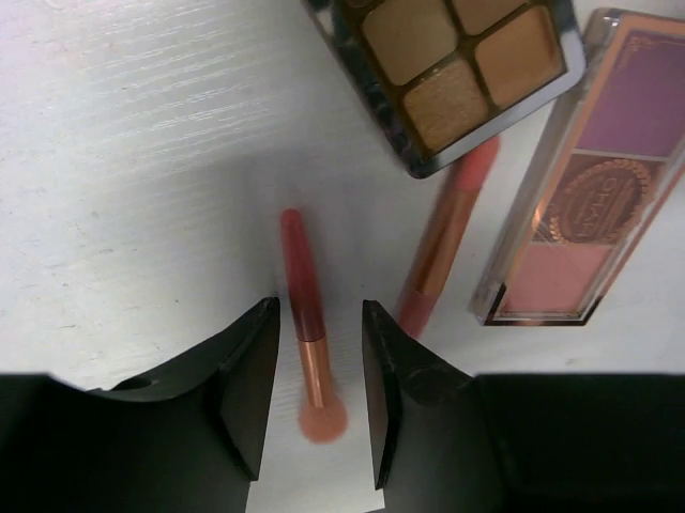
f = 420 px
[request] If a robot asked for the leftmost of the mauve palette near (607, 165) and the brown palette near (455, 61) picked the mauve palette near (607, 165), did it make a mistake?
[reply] Yes
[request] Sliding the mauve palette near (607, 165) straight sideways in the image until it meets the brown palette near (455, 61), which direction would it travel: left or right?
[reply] Left
